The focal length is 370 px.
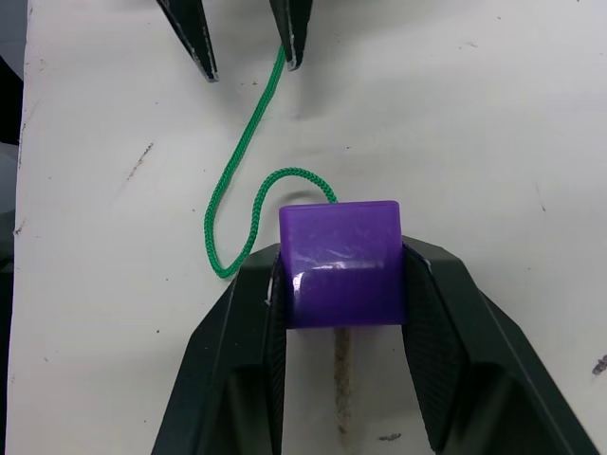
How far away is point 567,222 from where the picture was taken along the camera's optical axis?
11.2cm

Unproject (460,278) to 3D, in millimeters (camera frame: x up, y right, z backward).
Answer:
(-10, 30, -71)

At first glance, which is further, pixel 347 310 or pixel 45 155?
pixel 45 155

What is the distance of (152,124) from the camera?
130 mm

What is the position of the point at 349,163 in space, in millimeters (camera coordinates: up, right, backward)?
(20, 15, -121)

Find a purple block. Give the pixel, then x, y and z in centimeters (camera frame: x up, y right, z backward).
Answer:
(343, 263), at (-0.9, 0.9, -8.4)

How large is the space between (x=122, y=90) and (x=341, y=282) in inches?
4.35

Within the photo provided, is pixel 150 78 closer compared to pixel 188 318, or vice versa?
pixel 188 318

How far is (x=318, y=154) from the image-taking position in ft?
0.401

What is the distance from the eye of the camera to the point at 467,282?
7.0cm

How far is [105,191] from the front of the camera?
0.400ft

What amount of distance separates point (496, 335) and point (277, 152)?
0.280 ft

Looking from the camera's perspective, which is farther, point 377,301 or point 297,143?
point 297,143

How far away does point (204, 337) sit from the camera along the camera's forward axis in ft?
0.212

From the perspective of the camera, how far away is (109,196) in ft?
0.397

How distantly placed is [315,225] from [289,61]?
1.93 inches

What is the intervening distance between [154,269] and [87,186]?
3.9 cm

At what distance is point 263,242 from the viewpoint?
113mm
